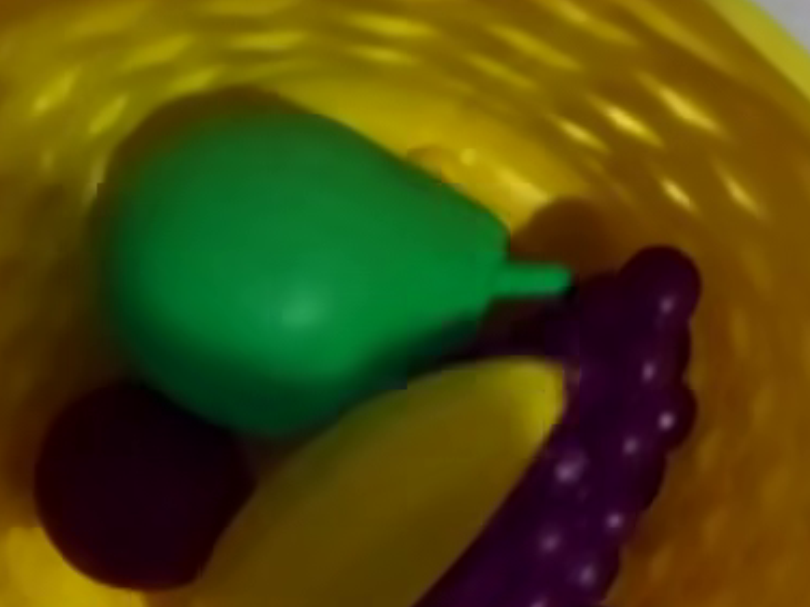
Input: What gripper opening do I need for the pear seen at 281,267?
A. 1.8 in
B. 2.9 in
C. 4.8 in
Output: B
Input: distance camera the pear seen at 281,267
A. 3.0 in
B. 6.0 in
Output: B
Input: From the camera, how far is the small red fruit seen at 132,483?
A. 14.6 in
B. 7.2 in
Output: B
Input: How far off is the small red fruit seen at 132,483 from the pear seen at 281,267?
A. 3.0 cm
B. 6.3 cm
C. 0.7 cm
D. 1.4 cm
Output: B
